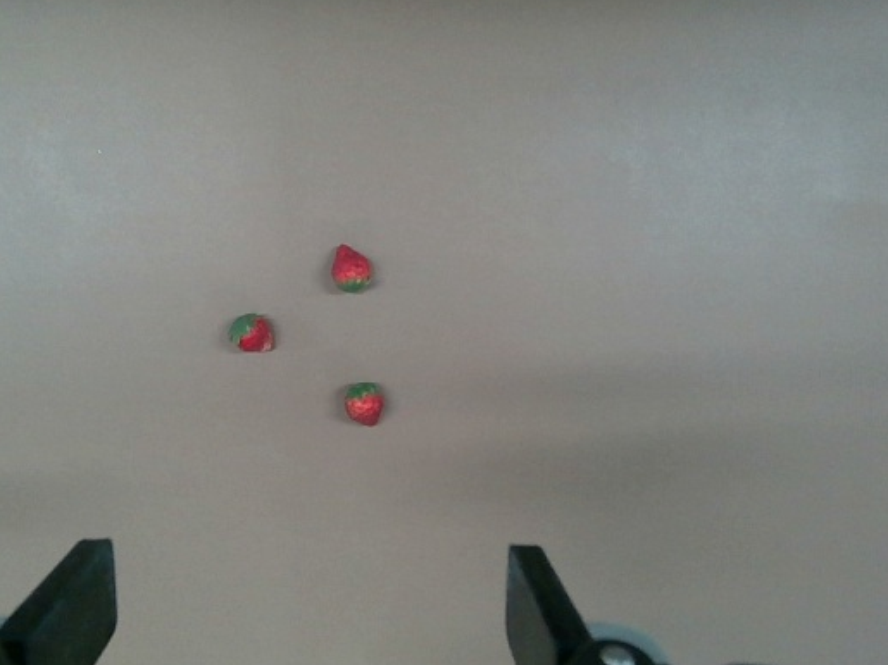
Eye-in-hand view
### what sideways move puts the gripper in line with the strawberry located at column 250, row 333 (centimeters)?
7.4 centimeters to the left

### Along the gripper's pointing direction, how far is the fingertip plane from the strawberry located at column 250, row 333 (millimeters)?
approximately 378 millimeters

